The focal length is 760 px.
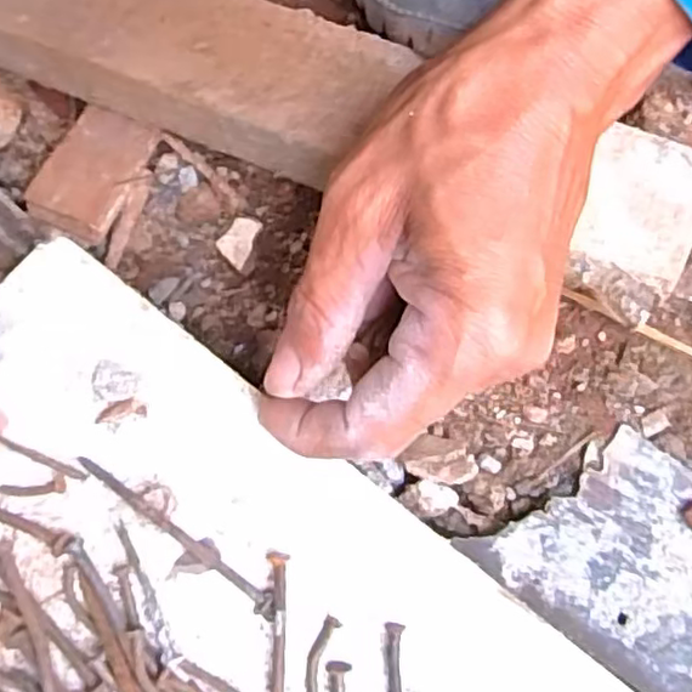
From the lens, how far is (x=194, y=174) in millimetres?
327

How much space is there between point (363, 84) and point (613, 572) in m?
0.205

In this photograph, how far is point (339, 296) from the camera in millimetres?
217

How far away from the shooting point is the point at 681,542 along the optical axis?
0.933 feet

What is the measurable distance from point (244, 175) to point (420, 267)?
0.155 m

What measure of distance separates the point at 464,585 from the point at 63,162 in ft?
0.760

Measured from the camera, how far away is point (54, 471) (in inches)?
9.89

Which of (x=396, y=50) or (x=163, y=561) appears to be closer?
(x=163, y=561)

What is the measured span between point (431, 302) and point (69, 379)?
0.137m

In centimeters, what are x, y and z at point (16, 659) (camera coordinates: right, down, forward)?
(-10.3, 9.8, 23.6)

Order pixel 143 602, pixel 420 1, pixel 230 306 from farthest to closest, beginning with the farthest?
pixel 230 306 → pixel 420 1 → pixel 143 602

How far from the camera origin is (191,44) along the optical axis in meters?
0.300

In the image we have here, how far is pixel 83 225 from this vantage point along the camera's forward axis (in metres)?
0.311

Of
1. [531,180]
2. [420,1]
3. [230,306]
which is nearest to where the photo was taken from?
[531,180]

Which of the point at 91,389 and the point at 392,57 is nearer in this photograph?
the point at 91,389

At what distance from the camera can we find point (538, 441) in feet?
0.988

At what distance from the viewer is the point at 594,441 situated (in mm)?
297

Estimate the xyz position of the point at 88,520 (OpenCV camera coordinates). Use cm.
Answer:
(-8.5, 5.7, 24.9)

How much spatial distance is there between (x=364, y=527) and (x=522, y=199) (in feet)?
0.383

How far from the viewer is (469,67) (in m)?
0.200

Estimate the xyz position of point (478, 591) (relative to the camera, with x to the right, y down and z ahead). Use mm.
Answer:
(43, 79, 242)

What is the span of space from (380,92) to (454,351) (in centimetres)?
13.8

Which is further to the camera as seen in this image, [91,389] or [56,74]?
[56,74]
